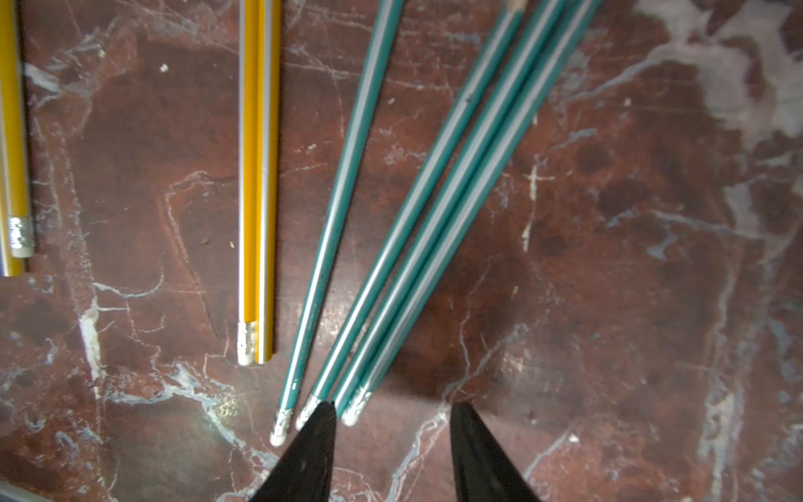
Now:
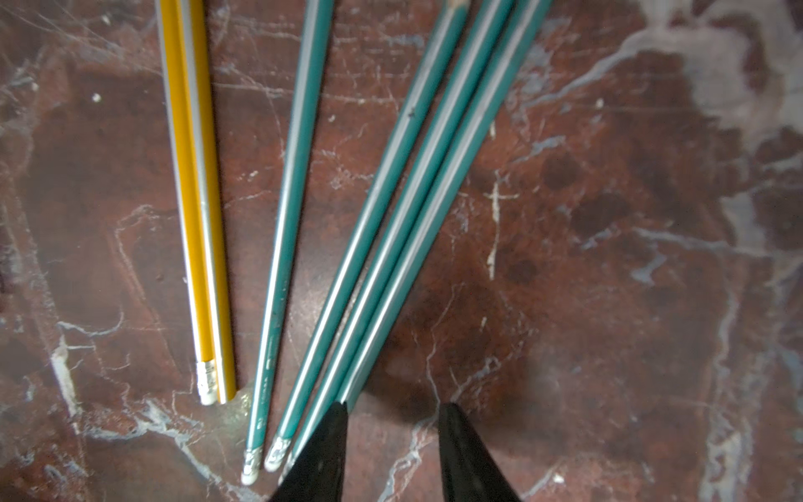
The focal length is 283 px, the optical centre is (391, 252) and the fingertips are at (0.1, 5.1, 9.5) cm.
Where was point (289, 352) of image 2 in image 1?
[330, 315]
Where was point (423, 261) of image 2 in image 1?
[464, 233]
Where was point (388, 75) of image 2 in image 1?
[446, 66]
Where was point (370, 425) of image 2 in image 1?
[401, 389]
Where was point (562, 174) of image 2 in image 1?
[593, 160]
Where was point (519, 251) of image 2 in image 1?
[551, 227]
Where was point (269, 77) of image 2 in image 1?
[336, 60]
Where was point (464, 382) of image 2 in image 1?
[494, 347]
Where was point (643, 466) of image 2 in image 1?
[649, 425]
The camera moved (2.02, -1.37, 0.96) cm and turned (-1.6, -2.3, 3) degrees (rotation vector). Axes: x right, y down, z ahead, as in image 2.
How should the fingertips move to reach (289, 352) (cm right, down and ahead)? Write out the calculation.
Match in image 1: (330, 315)
Lens distortion: small
With the camera's turn undone = (330, 315) rotated by (1.6, 2.3, -3) degrees = (345, 309)
Parallax in x = 345 - 289 = 56 px
Pixels from centre = 345 - 391 = -46 px
Depth = (focal length * move right - pixels from centre * move ahead) / parallax = (283 * 2.02 - (-46) * 0.96) / 56 = (571.66 - (-44.16)) / 56 = 615.82 / 56 = 11.0 cm
Right of the camera ≈ -4.0 cm
Down from the camera ≈ 3.6 cm
From the fingertips = (right, down, depth) - fingertips = (-4.0, 3.6, 11.0) - (0.1, 5.1, 9.5) = (-4.1, -1.5, 1.5) cm
Between the fingers? no
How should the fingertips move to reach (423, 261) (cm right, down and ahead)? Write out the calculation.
Match in image 1: (464, 233)
Lens distortion: small
With the camera's turn undone = (464, 233) rotated by (1.6, 2.3, -3) degrees = (475, 221)
Parallax in x = 475 - 423 = 52 px
Pixels from centre = 475 - 391 = 84 px
Depth = (focal length * move right - pixels from centre * move ahead) / parallax = (283 * 2.02 - 84 * 0.96) / 52 = (571.66 - 80.64) / 52 = 491.02 / 52 = 9.4 cm
Right of the camera = (x - centre x) * depth / focal length = (423 - 391) * 9.4 / 283 = 1.1 cm
Down from the camera = (y - centre y) * depth / focal length = (261 - 252) * 9.4 / 283 = 0.3 cm
From the fingertips = (right, down, depth) - fingertips = (1.1, 0.3, 9.4) - (0.1, 5.1, 9.5) = (1.0, -4.8, -0.1) cm
Between the fingers? no
